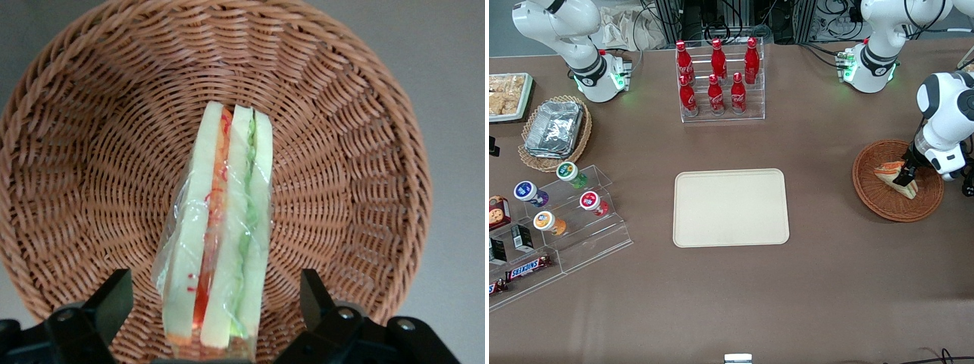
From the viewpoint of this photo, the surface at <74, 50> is 0.174 meters away.
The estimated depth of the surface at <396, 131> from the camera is 0.191 meters.
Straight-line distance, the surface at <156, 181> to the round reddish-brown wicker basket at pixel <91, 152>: 0.055 meters.
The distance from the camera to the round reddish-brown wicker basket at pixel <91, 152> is 0.229 meters.
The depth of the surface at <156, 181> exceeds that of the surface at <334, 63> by 0.047 meters.
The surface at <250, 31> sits 0.191 meters from the camera.
